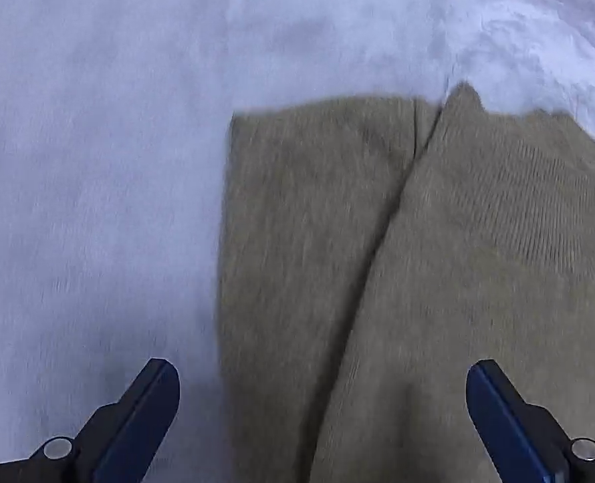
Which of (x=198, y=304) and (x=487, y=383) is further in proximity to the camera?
(x=198, y=304)

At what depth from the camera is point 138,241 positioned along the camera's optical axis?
15.8 cm

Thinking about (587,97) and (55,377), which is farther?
(587,97)

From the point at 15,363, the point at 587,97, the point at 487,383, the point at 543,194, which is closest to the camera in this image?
the point at 487,383

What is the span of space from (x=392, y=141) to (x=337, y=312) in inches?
3.44

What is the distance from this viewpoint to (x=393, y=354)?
0.17 metres

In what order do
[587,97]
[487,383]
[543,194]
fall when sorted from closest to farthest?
[487,383] < [543,194] < [587,97]

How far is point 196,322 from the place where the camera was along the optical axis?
15.8 centimetres

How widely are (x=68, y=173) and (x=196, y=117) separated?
6.1 cm

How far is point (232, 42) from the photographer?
0.616 ft

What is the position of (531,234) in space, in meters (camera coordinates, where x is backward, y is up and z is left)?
(-0.199, 0.004, -0.126)

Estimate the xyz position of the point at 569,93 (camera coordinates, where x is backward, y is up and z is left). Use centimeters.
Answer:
(-23.6, 10.8, -19.2)

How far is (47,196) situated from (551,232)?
254mm

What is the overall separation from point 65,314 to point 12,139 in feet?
0.27

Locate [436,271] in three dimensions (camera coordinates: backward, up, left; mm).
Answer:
(-183, -14, -64)

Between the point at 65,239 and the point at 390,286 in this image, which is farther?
the point at 390,286

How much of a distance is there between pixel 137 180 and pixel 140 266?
0.04m

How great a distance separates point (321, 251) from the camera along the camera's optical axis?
0.17 metres

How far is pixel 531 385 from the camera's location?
7.18 inches

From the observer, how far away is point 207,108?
17.8cm

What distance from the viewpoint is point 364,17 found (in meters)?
0.21

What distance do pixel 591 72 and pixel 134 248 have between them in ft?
1.14

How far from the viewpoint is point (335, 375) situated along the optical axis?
0.537ft
